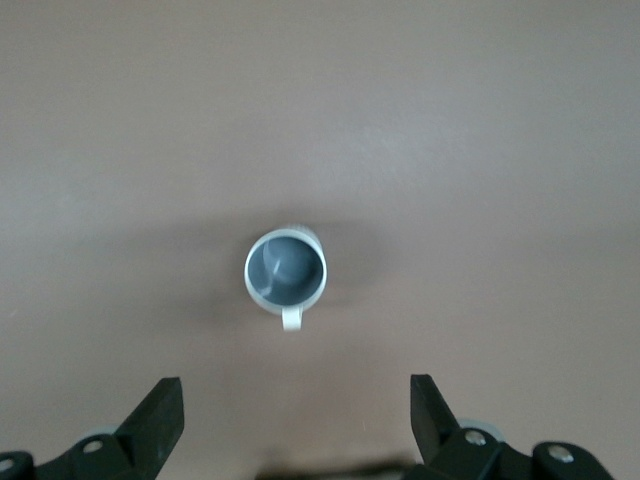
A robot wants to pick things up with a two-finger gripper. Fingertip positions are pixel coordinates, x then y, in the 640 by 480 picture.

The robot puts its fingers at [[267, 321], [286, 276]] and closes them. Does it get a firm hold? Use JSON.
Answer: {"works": true}

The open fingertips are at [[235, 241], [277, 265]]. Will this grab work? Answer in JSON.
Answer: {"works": true}

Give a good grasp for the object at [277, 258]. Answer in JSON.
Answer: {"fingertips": [[240, 276], [311, 313]]}

